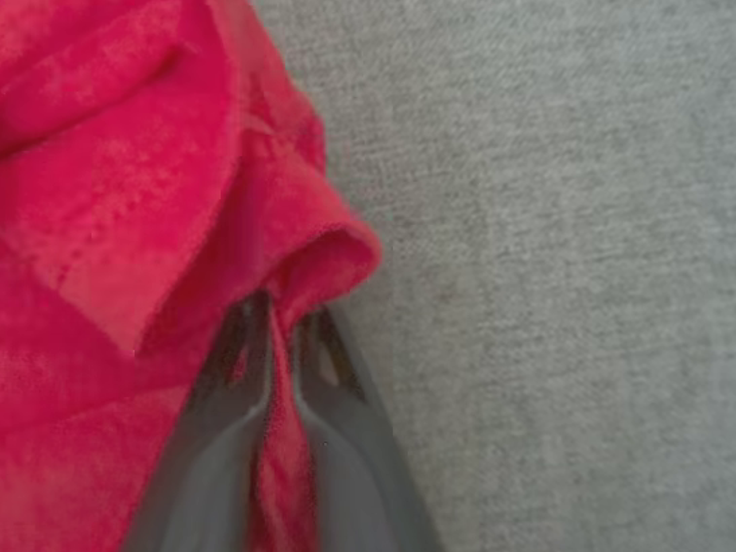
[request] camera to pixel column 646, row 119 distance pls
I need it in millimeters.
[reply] 102 millimeters or so.
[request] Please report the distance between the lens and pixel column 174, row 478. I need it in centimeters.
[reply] Maybe 6.5 centimeters.
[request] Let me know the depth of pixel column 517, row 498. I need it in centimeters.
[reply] Roughly 9.7 centimeters from the viewpoint.
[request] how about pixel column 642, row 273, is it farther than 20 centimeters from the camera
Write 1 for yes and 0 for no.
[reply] 0
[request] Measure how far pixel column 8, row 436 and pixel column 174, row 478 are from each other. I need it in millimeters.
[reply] 44 millimeters or so.
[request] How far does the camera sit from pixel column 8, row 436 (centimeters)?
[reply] Close to 9.4 centimeters.
